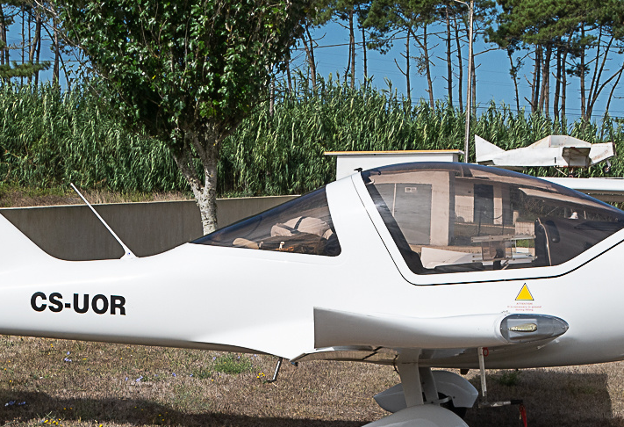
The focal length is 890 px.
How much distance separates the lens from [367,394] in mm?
7961

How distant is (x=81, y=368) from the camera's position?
8.36 meters

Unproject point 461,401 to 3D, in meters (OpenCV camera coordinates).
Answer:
(1.16, 1.46, 6.86)

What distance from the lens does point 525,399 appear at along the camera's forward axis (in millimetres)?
7956

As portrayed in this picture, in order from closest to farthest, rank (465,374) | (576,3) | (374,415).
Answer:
(374,415)
(465,374)
(576,3)

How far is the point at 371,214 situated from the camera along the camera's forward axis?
5.52 meters

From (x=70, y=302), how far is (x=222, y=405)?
6.49 ft

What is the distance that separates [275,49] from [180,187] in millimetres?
8723

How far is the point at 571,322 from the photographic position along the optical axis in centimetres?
536

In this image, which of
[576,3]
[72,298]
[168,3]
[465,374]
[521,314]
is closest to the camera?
[521,314]

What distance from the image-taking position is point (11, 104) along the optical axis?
68.4ft

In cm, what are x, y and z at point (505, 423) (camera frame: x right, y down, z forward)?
(154, 168, 704)

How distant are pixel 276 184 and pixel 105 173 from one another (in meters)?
5.47

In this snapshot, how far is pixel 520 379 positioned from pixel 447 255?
12.8 feet

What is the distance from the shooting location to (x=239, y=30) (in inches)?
486

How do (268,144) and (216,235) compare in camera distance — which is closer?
(216,235)

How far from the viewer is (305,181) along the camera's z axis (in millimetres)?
25513

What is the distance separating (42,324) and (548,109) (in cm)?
6478

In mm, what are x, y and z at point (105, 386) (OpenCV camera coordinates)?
(-1839, 1533, 7751)

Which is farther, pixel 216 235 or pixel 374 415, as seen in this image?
pixel 374 415

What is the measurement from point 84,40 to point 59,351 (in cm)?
534

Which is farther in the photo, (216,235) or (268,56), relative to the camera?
(268,56)

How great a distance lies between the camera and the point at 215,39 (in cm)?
1234
